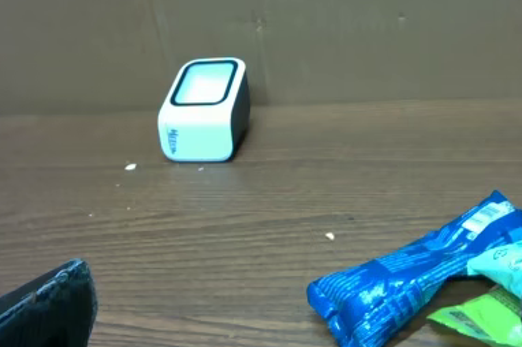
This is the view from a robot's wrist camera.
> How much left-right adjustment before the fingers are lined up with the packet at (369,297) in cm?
Right by 4.0 cm.
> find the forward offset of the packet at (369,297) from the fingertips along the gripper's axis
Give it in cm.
13.8 cm.
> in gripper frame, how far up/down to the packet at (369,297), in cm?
Down by 14.7 cm.
